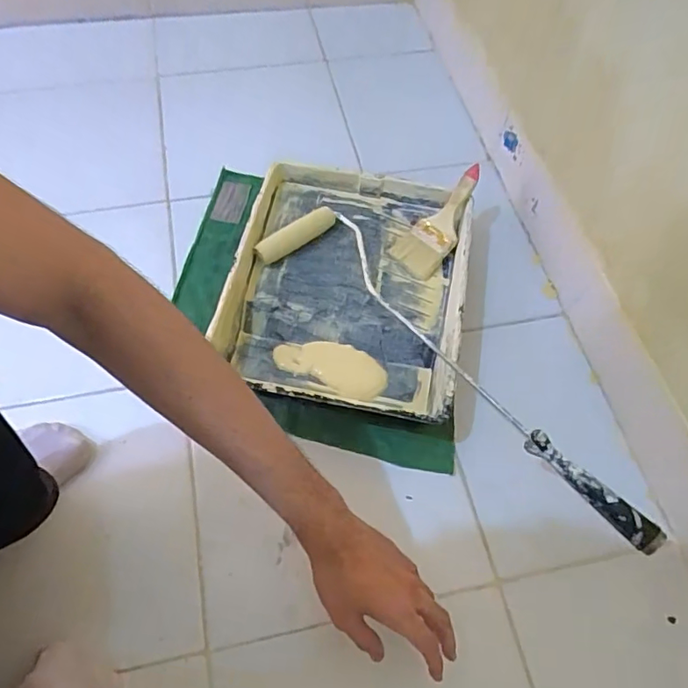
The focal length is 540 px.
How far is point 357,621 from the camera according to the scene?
447 mm

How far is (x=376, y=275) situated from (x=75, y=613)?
503 millimetres

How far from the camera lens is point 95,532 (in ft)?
1.863

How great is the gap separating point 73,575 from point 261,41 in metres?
0.909

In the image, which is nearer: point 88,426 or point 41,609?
point 41,609

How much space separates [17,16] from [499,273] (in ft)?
3.423

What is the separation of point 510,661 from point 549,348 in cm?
36.7

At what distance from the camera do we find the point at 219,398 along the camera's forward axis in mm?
379

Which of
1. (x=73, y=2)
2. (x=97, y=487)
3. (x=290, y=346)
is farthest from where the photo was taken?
(x=73, y=2)

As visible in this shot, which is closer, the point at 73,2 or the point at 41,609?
the point at 41,609

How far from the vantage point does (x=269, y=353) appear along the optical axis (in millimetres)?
684

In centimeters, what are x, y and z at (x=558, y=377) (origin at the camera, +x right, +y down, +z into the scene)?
(27.4, 4.3, 69.4)

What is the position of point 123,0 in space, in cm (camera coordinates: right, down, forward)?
(-42.1, -65.6, 103.5)

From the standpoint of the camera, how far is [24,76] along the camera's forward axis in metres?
1.081

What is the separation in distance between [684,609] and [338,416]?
406 mm

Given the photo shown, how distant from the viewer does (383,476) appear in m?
0.612

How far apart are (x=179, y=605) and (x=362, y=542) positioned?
0.217 metres

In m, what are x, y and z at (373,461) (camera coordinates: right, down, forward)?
(0.034, 0.135, 0.622)

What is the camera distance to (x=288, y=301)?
2.289 feet

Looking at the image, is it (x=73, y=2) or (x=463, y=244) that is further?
(x=73, y=2)

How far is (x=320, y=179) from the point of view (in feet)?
2.507

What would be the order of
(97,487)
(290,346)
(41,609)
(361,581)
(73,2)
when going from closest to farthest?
(361,581) → (41,609) → (97,487) → (290,346) → (73,2)

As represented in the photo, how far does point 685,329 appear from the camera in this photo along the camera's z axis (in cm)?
53.1
